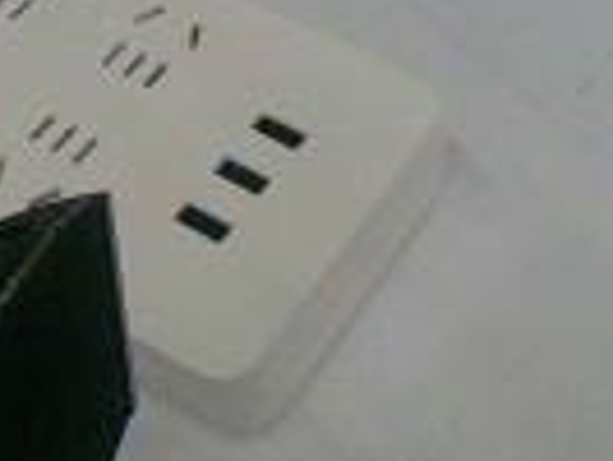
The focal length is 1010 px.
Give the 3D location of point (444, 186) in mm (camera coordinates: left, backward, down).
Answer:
(-35, -251, -11)

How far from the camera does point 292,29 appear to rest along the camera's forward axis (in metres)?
0.244

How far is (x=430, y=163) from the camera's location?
234 millimetres

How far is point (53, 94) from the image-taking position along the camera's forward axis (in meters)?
0.240

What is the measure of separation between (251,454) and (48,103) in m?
0.093

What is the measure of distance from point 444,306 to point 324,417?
1.53 inches

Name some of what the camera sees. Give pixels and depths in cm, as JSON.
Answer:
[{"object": "power strip", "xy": [6, 57], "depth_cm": 24.8}]

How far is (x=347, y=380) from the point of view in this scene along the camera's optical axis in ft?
0.741

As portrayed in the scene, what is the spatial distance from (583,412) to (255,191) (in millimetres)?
87

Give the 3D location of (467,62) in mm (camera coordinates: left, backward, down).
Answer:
(-44, -272, -45)

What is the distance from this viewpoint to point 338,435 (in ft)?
0.718

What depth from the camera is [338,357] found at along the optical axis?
0.229 metres

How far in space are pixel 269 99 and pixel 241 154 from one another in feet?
0.054

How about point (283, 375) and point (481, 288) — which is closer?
point (283, 375)

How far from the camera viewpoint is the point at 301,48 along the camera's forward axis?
240 mm

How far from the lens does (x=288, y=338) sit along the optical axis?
205mm
